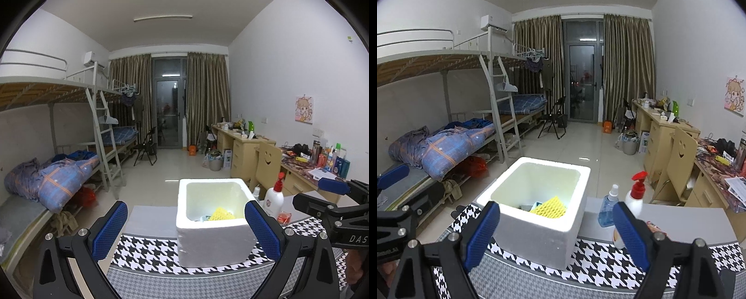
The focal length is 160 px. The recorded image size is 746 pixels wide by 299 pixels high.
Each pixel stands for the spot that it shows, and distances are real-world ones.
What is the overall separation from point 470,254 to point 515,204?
30.5 centimetres

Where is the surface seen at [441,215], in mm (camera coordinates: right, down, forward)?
(-1192, 643, 1179)

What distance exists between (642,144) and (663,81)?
4.720 ft

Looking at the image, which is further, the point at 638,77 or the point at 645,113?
the point at 638,77

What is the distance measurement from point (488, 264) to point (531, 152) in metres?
2.219

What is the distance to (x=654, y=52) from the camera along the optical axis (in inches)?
105.73

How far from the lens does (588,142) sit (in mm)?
2793

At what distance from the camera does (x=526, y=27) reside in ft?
10.110

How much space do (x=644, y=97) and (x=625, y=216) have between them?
349.6cm

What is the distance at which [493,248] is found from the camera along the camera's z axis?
1.013 feet

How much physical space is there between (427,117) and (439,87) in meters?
0.509

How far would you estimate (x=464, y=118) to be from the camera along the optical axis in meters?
2.139

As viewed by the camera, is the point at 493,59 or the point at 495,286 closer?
the point at 495,286

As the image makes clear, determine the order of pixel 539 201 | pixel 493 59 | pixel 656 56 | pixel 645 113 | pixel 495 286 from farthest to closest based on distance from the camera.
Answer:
pixel 656 56
pixel 645 113
pixel 493 59
pixel 539 201
pixel 495 286

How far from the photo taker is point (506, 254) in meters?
0.299

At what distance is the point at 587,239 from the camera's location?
34.9 centimetres

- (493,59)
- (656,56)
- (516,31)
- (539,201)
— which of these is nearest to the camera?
(539,201)

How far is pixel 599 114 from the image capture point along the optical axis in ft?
12.215

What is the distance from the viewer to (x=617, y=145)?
2611mm

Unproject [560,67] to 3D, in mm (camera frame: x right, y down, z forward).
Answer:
(-8, -1893, 3360)

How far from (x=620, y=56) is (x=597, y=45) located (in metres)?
0.601

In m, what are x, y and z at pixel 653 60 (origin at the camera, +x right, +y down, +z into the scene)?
(2.056, -2.015, 2.757)
